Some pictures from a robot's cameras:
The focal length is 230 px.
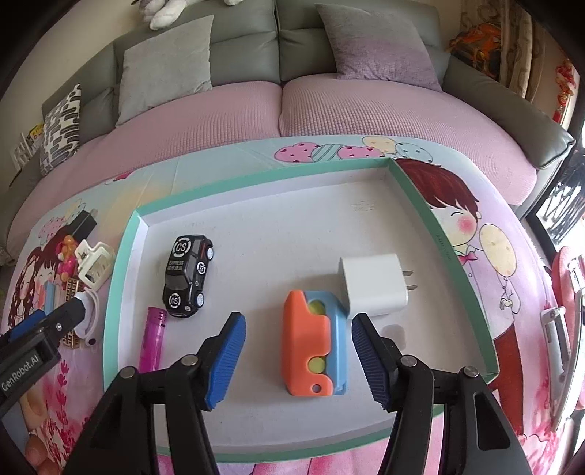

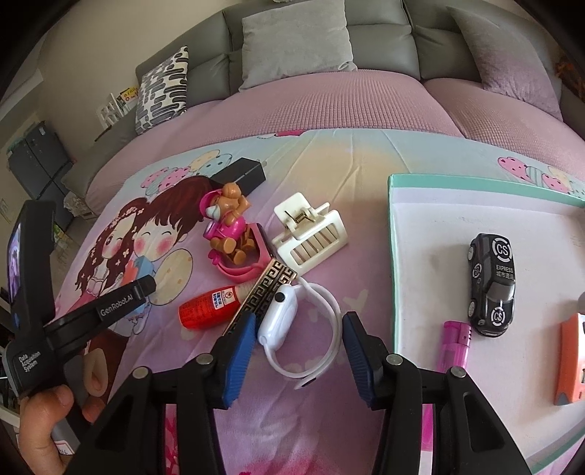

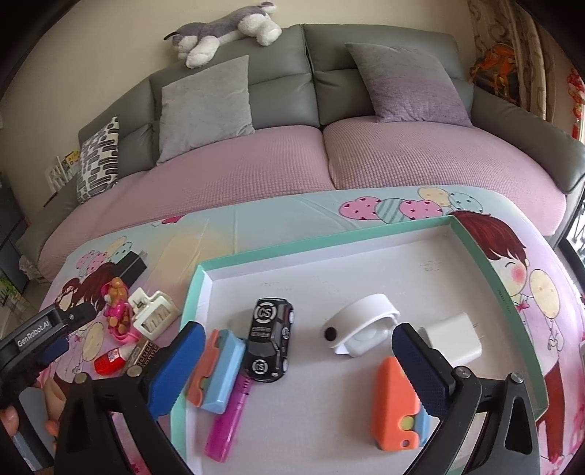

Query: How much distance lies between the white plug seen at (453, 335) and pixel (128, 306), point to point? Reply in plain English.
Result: approx 13.6 in
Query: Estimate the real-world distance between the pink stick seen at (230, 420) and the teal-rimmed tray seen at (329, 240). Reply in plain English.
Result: About 7.3 in, straight-line.
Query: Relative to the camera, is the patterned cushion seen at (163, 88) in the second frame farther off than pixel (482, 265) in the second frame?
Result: yes
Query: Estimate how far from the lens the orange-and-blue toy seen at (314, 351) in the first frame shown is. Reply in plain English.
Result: Close to 5.0 in.
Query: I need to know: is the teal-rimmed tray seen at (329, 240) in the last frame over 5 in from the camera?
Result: yes
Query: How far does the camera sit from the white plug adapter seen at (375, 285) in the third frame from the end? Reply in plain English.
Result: Depth: 5.6 in.
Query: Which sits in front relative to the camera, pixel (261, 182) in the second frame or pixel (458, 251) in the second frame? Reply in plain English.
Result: Pixel (458, 251) in the second frame, I think.
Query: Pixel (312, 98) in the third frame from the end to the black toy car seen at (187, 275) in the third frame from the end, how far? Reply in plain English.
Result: That's roughly 19.0 in.
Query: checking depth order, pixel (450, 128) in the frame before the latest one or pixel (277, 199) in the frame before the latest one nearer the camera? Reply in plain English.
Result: It's pixel (277, 199) in the frame before the latest one.
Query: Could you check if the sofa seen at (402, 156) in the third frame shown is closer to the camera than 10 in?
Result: no
